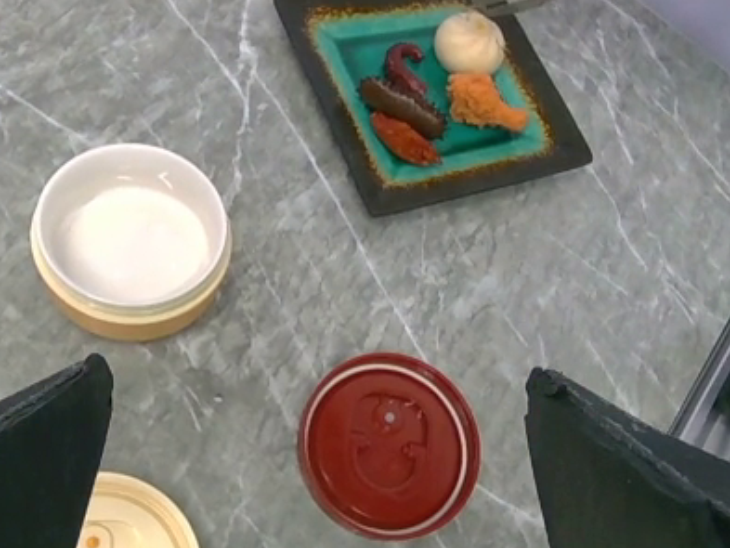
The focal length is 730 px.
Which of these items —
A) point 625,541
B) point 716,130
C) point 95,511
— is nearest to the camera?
point 625,541

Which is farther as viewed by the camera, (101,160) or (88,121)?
(88,121)

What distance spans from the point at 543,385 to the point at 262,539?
1.069ft

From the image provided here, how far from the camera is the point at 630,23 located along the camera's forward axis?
0.725 metres

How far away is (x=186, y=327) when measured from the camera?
18.26 inches

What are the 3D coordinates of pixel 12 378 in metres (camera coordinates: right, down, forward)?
(-0.208, 0.061, 0.420)

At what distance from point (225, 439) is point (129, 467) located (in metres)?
0.059

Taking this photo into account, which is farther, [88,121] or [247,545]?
[88,121]

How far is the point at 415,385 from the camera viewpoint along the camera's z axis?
48.0 centimetres

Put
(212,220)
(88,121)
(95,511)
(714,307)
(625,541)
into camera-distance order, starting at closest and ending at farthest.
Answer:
(625,541), (95,511), (212,220), (88,121), (714,307)

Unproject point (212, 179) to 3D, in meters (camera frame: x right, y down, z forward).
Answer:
(-0.108, -0.067, 0.516)

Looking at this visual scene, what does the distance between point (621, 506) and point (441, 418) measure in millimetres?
383

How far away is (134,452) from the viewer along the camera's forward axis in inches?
16.61

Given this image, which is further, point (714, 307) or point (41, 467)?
point (714, 307)

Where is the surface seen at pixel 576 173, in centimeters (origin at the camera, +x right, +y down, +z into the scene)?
(17.7, -8.4, 61.8)

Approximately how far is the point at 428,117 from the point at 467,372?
0.628 ft

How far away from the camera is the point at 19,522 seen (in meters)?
0.107

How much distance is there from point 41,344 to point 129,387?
5.9cm

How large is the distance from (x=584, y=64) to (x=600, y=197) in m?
0.147

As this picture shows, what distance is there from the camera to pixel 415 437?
469 millimetres

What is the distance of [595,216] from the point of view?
603 mm

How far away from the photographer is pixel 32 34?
0.525 meters

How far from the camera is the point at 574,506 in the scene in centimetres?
11.7
